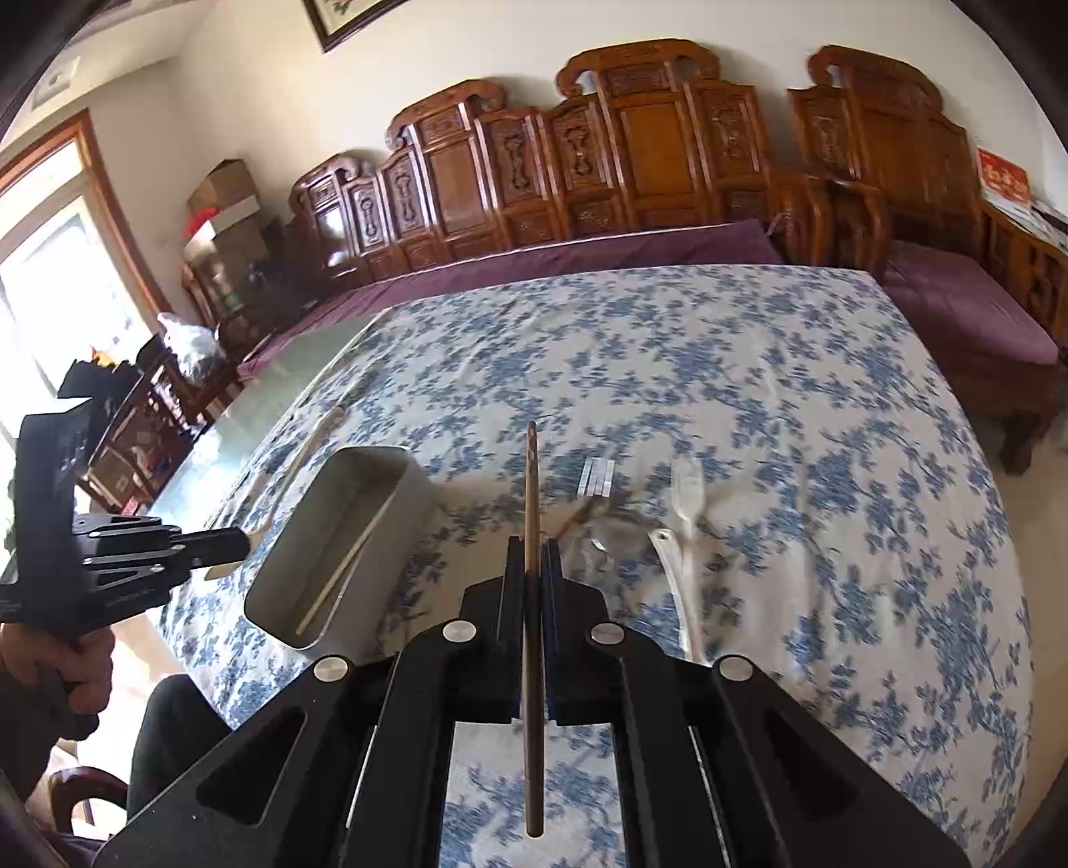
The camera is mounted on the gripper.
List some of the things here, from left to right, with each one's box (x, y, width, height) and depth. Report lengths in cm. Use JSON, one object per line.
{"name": "white plastic bag", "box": [158, 312, 68, 75], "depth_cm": 147.8}
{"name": "blue floral tablecloth", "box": [159, 266, 872, 602], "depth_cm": 22.7}
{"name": "carved wooden armchair", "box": [181, 263, 88, 98], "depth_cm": 150.1}
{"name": "cardboard box", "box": [184, 196, 86, 114], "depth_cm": 139.8}
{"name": "white plastic fork", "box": [204, 405, 139, 175], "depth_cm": 54.8}
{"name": "purple seat cushion", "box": [239, 219, 544, 160], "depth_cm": 87.4}
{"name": "gray rectangular container", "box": [244, 447, 189, 215], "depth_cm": 42.4}
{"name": "carved wooden armchair", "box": [290, 39, 541, 250], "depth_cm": 93.5}
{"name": "white plastic fork", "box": [671, 455, 34, 207], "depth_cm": 31.2}

